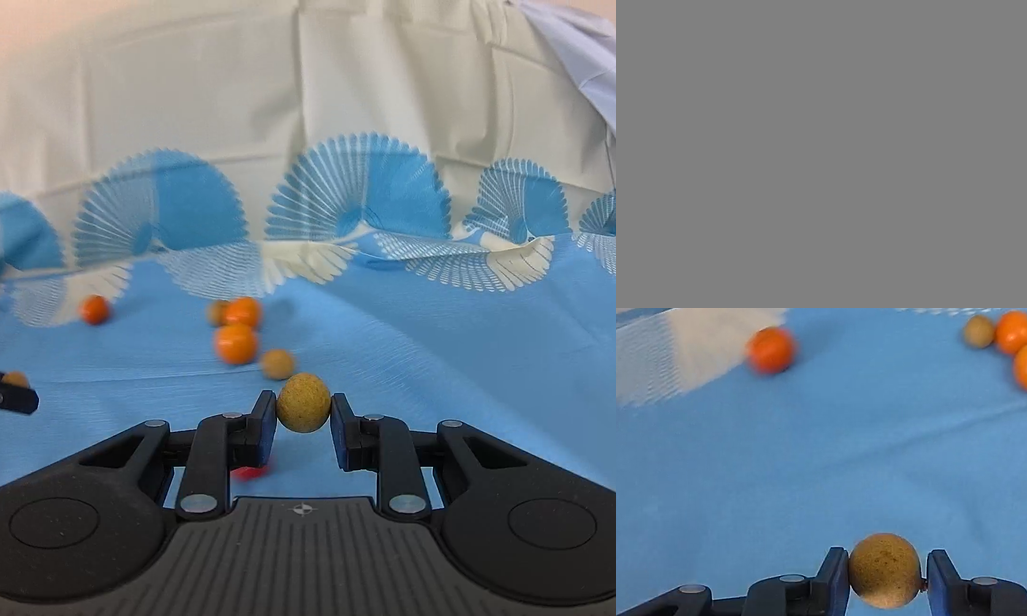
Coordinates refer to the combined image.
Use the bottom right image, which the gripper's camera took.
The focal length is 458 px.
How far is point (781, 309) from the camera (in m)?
0.392
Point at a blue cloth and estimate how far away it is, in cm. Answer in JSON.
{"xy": [658, 500], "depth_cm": 28.9}
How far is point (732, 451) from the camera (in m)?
0.314
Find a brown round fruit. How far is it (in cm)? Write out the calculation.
Location: (885, 571)
Edge pixels: (876, 534), (893, 608)
Apparent size = sqrt((893 - 876)^2 + (608 - 534)^2) = 76 px
Real size ≈ 2.3 cm
Depth = focal length * real size / apparent size = 458 * 2.3 / 76 = 13.9 cm
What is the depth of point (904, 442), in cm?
32.0
